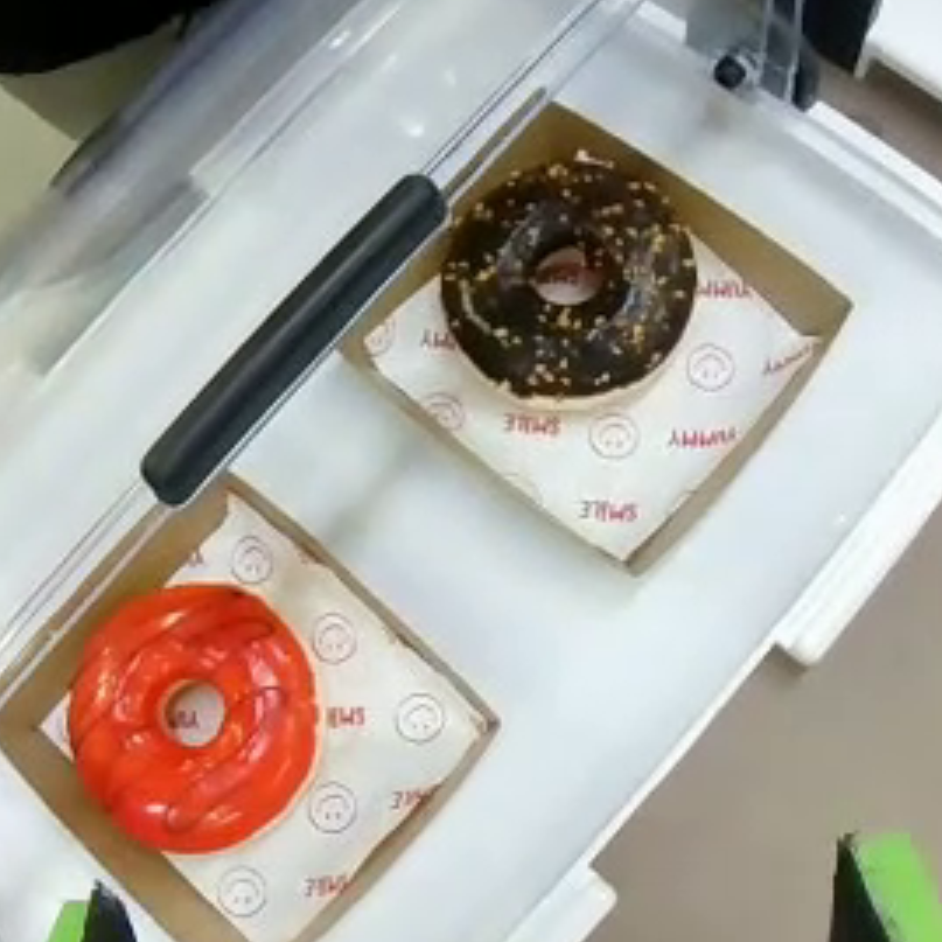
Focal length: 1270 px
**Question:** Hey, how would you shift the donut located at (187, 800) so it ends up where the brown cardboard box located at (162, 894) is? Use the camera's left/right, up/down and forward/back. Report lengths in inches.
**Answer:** left 0.4; down 1.4; forward 0.3

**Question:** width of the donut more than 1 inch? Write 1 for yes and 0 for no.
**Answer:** 1

